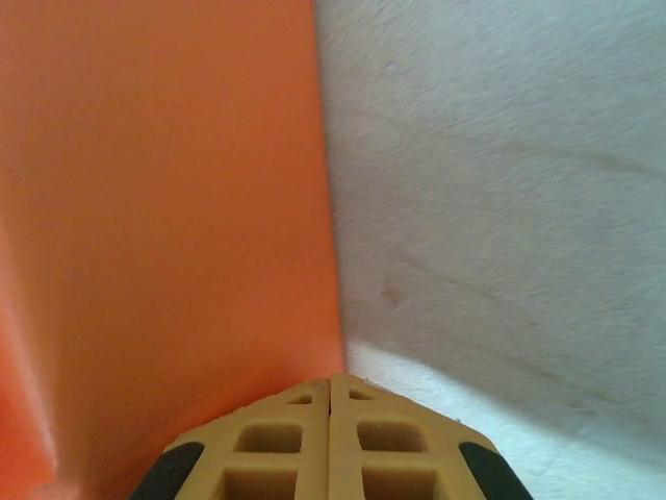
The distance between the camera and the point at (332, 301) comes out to 10.5 cm.
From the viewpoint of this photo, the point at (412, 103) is 8.4 cm away.
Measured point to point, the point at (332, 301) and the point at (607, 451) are 6.7 cm apart.
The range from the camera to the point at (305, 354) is 9.8 cm.
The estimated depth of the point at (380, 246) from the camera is 9.8 cm.
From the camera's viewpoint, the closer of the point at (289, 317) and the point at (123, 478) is the point at (123, 478).
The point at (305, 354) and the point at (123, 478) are 4.5 cm apart.
